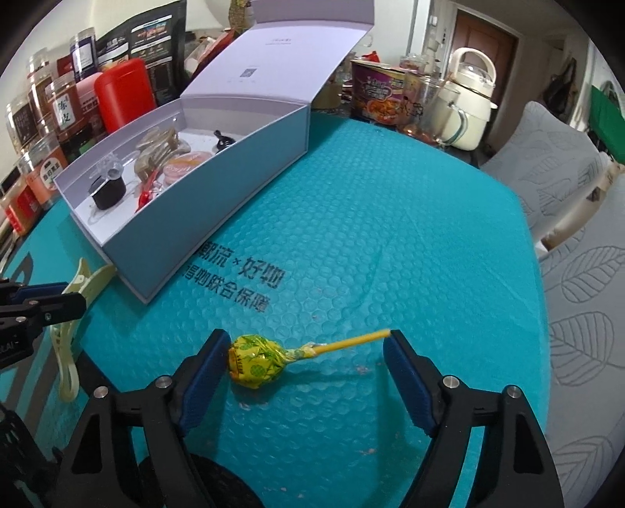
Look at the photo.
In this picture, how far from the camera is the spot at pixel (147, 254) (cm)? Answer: About 12.1 centimeters
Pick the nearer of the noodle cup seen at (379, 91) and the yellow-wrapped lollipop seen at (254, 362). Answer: The yellow-wrapped lollipop
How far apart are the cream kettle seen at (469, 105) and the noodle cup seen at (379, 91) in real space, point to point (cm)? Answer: About 15.3 centimeters
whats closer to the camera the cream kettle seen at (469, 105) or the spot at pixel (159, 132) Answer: The spot at pixel (159, 132)
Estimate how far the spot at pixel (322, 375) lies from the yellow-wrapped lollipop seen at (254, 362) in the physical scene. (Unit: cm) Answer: About 3.9 centimeters
